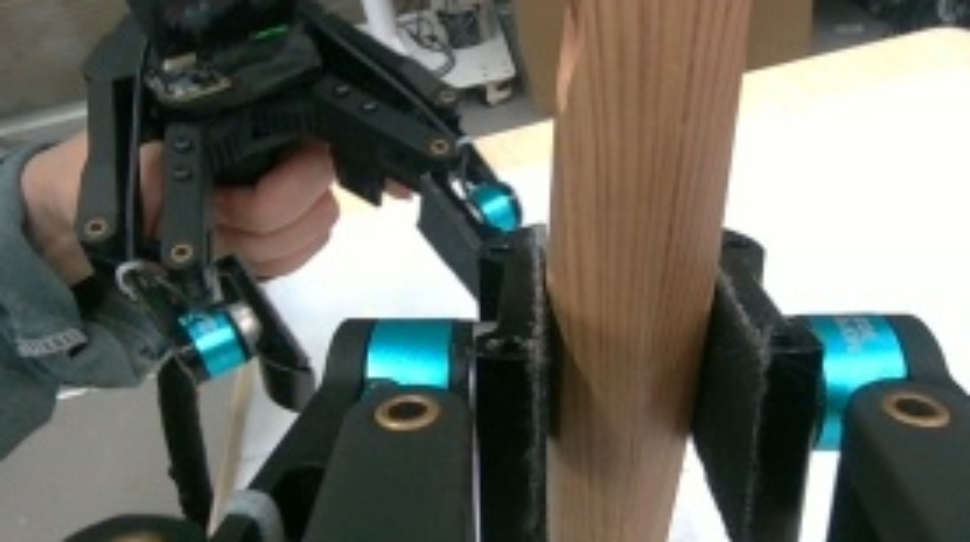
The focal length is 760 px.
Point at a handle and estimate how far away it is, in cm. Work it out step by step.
Pixel: (653, 159)
Edge pixels: (551, 226), (719, 243)
Span in pixels = sqrt((719 - 551)^2 + (243 - 226)^2) = 169 px
Actual span: about 1.8 cm
Depth = focal length * actual span / span in pixels = 760 * 1.8 / 169 = 8.1 cm
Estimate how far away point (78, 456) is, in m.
1.331
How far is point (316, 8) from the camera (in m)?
0.252
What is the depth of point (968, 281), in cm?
37.8
